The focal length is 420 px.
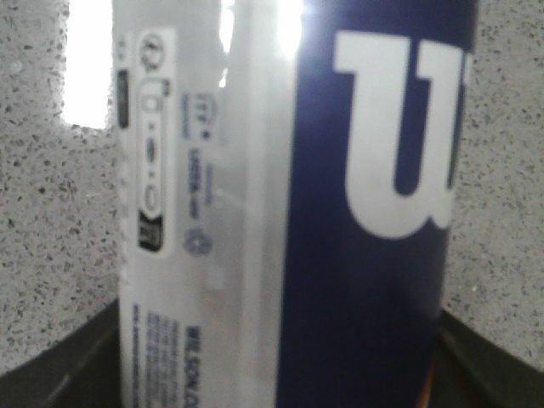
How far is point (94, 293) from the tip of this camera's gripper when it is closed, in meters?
0.09

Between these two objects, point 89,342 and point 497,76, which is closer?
point 89,342

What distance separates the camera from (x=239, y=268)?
6.5 centimetres

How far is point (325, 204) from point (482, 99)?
14.6 centimetres

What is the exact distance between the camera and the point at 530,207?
19.5cm

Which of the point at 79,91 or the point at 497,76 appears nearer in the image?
the point at 79,91

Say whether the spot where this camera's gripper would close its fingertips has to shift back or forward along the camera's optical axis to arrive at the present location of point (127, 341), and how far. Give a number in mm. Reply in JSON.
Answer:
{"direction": "back", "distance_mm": 39}

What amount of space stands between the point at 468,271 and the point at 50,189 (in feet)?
0.60

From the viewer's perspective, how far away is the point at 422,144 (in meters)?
0.07

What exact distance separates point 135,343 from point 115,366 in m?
0.01

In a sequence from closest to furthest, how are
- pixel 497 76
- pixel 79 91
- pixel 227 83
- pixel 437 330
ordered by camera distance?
pixel 227 83 < pixel 437 330 < pixel 79 91 < pixel 497 76

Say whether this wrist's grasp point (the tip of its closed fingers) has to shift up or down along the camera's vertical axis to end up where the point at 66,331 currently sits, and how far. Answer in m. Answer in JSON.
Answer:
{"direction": "down", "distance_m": 0.022}

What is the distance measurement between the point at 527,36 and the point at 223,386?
18.5 cm

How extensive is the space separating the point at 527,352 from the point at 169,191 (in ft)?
0.73

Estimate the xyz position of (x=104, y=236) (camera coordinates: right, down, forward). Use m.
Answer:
(-0.063, 0.016, 0.161)

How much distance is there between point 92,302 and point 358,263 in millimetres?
134

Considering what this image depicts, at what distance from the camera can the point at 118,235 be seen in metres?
0.16

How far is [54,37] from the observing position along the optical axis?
0.471ft

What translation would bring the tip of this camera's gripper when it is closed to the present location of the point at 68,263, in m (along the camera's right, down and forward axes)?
(-0.079, -0.006, 0.044)

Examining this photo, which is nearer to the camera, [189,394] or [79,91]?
[189,394]

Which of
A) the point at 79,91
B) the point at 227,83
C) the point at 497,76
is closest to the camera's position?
the point at 227,83

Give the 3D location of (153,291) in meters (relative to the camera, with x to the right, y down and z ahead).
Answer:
(-0.019, 0.016, 0.071)

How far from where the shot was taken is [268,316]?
2.59 inches

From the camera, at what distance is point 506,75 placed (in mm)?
178

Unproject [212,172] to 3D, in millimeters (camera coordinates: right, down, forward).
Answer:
(-9, -3, 64)

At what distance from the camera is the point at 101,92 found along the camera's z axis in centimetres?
15.0

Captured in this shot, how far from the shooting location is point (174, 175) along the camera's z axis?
0.07m
